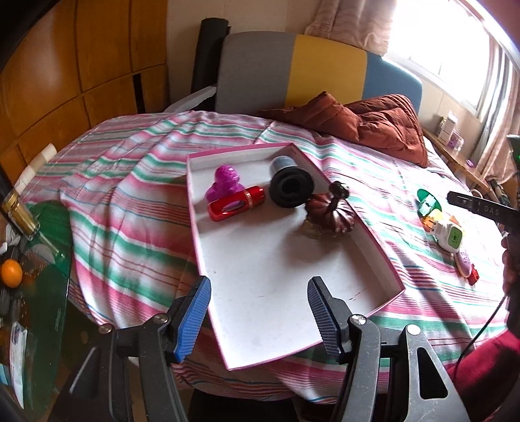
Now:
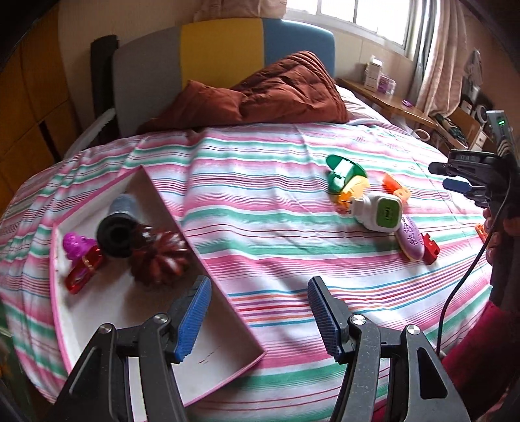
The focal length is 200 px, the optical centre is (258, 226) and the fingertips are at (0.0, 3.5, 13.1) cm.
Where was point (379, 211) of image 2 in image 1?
[450, 234]
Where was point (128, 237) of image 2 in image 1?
[298, 191]
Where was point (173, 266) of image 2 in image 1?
[348, 221]
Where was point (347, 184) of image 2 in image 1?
[431, 212]
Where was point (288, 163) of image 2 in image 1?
[392, 185]
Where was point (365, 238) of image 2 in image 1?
[437, 251]
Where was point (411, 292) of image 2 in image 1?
[461, 296]
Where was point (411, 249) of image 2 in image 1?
[464, 267]
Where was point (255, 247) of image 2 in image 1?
[381, 231]
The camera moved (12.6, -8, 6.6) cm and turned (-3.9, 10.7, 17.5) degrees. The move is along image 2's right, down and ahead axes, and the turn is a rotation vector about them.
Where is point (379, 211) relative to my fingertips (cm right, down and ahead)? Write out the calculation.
In image 1: (450, 234)
Lens distortion: too large to triangulate
Depth ≈ 21.3 cm
Right of the camera ≈ 14.8 cm
Down from the camera ≈ -1.9 cm
From the fingertips = (right, down, depth) - fingertips = (14.8, -1.9, 21.3) - (0.0, 3.5, 13.1) = (14.8, -5.4, 8.2) cm
Between the fingers? no
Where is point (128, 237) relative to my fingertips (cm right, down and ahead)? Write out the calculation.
In image 1: (298, 191)
Lens distortion: too large to triangulate
Depth ≈ 17.6 cm
Right of the camera ≈ -13.5 cm
Down from the camera ≈ 1.1 cm
From the fingertips = (right, down, depth) - fingertips = (-13.5, 1.1, 17.6) - (0.0, 3.5, 13.1) = (-13.5, -2.4, 4.5) cm
Between the fingers? no
